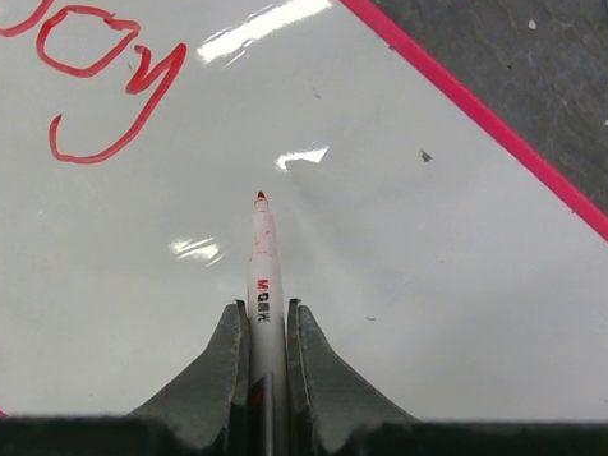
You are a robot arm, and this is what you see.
From where this photo was taken, how far away is the marker at (262, 259)? Answer in a sentence.
In camera coordinates, the marker at (262, 259) has a depth of 15.6 cm.
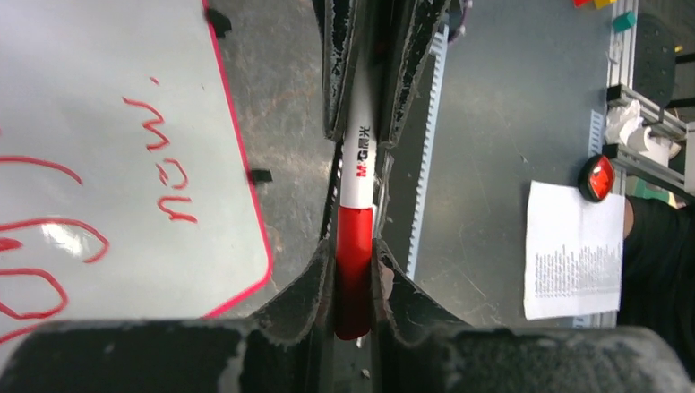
From where this photo was taken, how far away is the red button at (600, 176)? Answer in a sentence.
In camera coordinates, the red button at (600, 176) has a depth of 65.7 cm.
